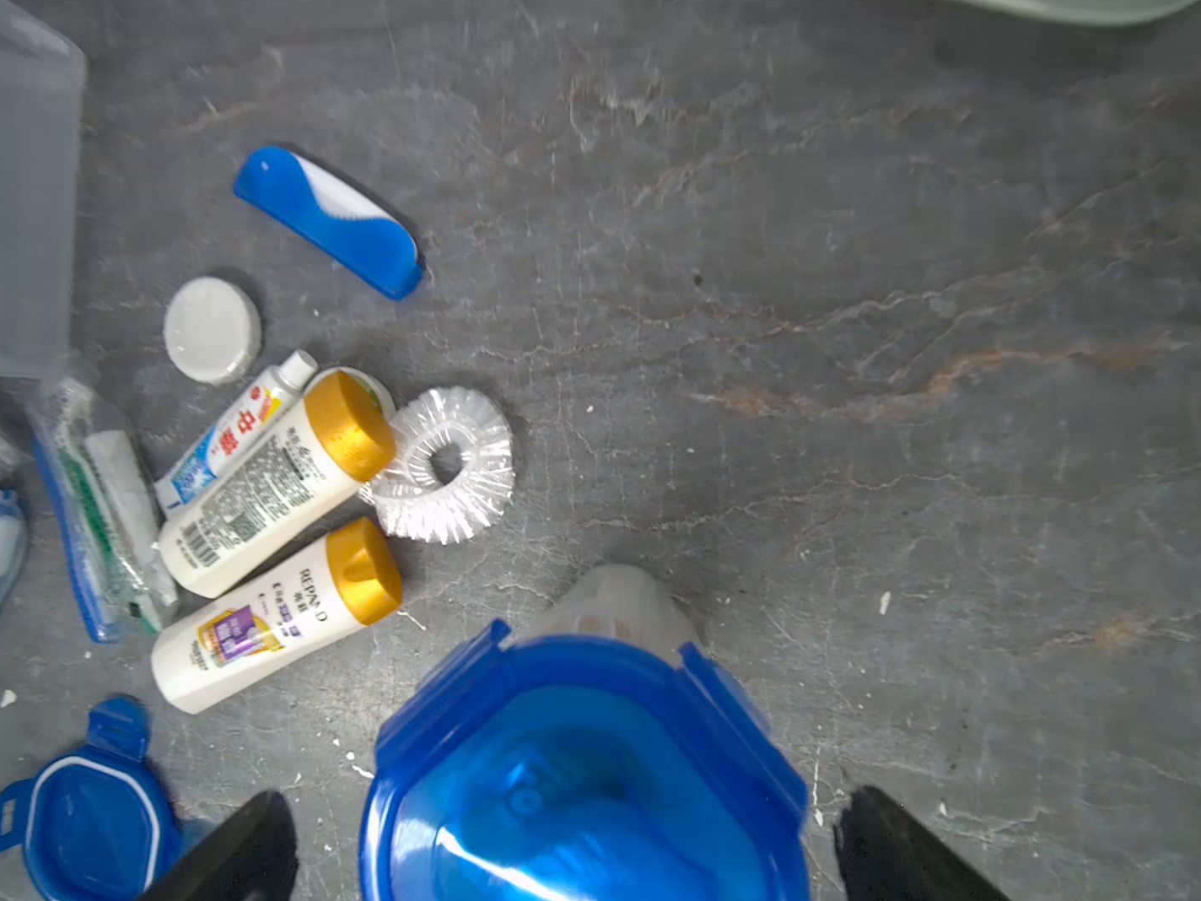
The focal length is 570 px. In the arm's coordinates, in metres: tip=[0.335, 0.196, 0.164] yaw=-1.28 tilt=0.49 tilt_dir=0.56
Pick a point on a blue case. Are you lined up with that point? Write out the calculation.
Blue case: at (288, 186)
Where the gripper would land: (579, 784)
Offset right in the image ≈ -0.152 m
Offset up in the image ≈ 0.183 m
Image right, in the arm's axes = (cos(yaw), sin(yaw)) = (cos(-1.28), sin(-1.28)) = (0.287, -0.958)
Image up, in the arm's axes = (-sin(yaw), cos(yaw)) = (0.958, 0.287)
Move = offset right × image right + offset up × image up = -0.152 × (0.287, -0.958) + 0.183 × (0.958, 0.287) = (0.132, 0.198) m
Goal = tip + move = (0.335, 0.196) + (0.132, 0.198) = (0.467, 0.394) m
Length of the move = √(0.132² + 0.198²) = 0.238 m
Lined up (within 0.02 m)? 0.238 ≥ 0.02, so no
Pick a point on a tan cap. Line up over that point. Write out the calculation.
Tan cap: at (367, 575)
Where the gripper would land: (579, 784)
Offset right in the image ≈ -0.107 m
Offset up in the image ≈ 0.019 m
Image right, in the arm's axes = (cos(yaw), sin(yaw)) = (cos(-1.28), sin(-1.28)) = (0.287, -0.958)
Image up, in the arm's axes = (-sin(yaw), cos(yaw)) = (0.958, 0.287)
Move = offset right × image right + offset up × image up = -0.107 × (0.287, -0.958) + 0.019 × (0.958, 0.287) = (-0.013, 0.108) m
Goal = tip + move = (0.335, 0.196) + (-0.013, 0.108) = (0.322, 0.304) m
Length of the move = √((-0.013)² + 0.108²) = 0.109 m
Lined up to begin with (within 0.02 m)? 0.109 ≥ 0.02, so no
